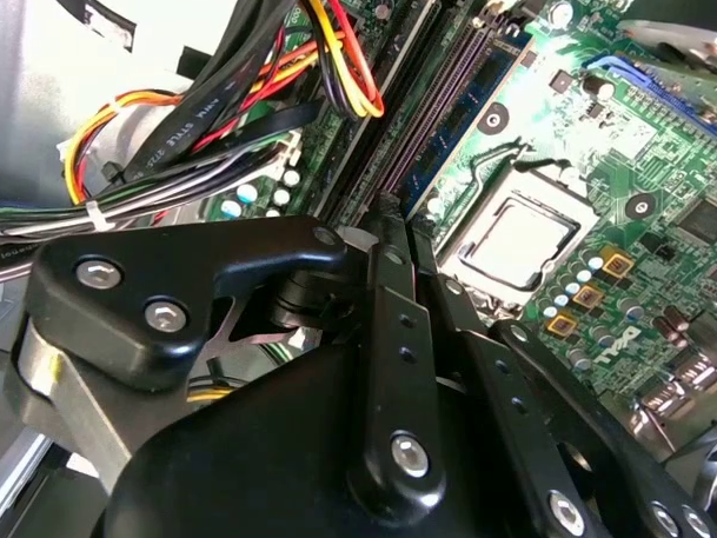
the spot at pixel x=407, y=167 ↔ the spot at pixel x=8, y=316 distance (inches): 7
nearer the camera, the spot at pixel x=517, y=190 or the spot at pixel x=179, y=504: spot at pixel x=179, y=504
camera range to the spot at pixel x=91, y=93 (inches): 7
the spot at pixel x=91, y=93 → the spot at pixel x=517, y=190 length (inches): 7
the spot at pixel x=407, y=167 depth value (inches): 7
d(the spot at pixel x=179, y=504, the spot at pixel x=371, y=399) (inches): 1
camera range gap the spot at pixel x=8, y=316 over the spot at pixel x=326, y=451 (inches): 6
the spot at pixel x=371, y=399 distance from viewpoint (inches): 3
